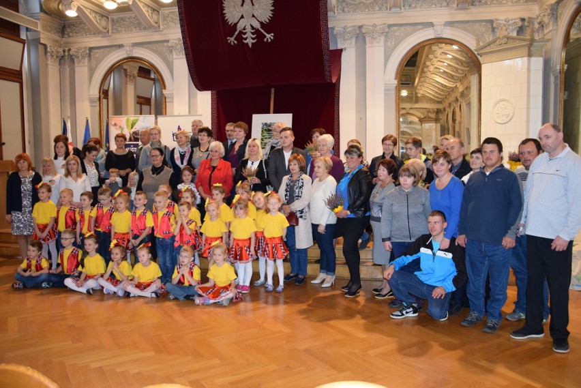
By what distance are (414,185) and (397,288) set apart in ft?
3.15

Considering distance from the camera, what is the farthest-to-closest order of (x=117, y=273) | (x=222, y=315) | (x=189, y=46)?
1. (x=189, y=46)
2. (x=117, y=273)
3. (x=222, y=315)

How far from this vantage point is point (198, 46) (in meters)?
7.66

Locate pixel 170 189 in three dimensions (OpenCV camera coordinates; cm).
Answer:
(-142, -6, 557)

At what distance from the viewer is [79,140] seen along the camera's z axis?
11.1 meters

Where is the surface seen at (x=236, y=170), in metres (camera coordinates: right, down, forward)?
(-0.69, -0.30, 5.97)

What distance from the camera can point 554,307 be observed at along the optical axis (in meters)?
3.50

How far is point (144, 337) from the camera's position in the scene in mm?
3805

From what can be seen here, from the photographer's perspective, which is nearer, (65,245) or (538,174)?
(538,174)

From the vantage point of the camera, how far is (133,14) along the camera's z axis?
10203mm

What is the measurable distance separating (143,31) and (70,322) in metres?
7.73

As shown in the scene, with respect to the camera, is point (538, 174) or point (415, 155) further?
point (415, 155)

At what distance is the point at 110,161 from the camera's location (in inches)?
259

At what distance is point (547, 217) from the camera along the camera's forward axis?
11.3 ft

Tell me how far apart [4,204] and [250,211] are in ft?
17.5

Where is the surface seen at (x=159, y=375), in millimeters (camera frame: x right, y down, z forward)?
(-865, 1202, 3119)

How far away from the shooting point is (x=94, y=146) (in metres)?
6.43

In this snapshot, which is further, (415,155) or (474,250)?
(415,155)

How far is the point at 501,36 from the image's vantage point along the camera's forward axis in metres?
7.93

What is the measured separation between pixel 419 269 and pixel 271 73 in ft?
15.2

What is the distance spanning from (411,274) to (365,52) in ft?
19.7

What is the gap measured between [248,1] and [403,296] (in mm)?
5105

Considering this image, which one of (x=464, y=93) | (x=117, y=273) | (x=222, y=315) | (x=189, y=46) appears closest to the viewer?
(x=222, y=315)
